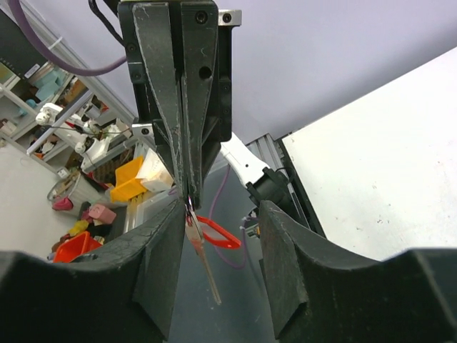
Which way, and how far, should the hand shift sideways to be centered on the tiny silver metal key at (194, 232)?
Maybe 15mm left.
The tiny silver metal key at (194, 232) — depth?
It's about 158mm away.
